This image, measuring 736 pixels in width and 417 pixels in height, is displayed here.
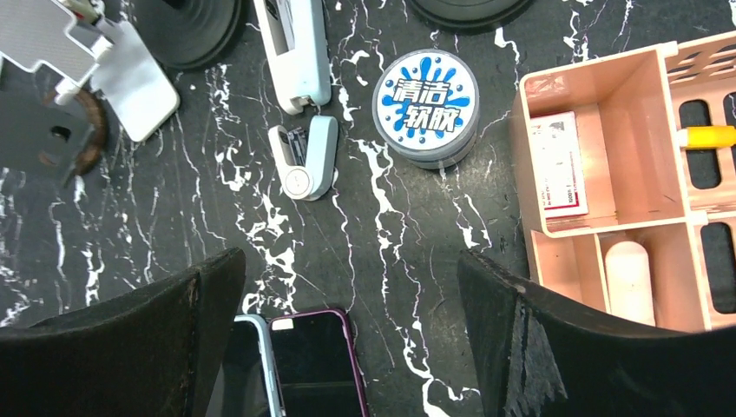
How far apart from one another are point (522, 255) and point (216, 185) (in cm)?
26.8

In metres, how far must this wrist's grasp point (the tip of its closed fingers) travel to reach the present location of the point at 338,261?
0.165

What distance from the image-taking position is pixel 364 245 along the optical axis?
0.306 metres

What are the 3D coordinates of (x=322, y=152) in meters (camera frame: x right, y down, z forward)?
(-0.036, -0.046, 0.291)

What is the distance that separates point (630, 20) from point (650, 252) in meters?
0.162

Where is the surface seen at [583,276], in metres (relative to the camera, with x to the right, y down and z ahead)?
(0.138, 0.041, 0.241)

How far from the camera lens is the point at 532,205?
0.213 meters

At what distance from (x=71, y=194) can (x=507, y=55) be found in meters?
0.443

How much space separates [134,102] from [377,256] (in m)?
0.281

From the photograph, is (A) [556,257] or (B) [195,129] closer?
(A) [556,257]

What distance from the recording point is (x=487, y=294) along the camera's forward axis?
0.368 ft

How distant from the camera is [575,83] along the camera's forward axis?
210 mm

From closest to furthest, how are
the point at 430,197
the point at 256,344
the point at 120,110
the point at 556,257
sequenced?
the point at 556,257
the point at 430,197
the point at 256,344
the point at 120,110

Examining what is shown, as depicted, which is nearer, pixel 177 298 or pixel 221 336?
pixel 177 298

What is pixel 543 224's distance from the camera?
7.45 inches

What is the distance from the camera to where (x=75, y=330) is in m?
0.066

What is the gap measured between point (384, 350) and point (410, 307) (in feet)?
0.135

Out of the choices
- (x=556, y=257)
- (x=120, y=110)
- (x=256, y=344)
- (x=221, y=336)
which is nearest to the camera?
(x=221, y=336)

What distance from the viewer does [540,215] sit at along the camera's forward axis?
191 millimetres

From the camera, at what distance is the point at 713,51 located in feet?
0.608

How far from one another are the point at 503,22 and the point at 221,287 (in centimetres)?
27.0

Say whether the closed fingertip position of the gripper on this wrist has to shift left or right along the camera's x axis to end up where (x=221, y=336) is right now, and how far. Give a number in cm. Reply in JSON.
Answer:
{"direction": "left", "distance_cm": 4.1}

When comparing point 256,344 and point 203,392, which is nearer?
point 203,392

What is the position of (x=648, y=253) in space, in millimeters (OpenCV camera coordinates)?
(161, 23, 214)

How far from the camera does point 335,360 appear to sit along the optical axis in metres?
0.303

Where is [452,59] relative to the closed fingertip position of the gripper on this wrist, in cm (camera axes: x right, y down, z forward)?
(5.7, -10.7, 7.0)

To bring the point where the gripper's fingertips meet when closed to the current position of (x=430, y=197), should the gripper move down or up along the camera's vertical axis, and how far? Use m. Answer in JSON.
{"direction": "up", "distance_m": 0.029}
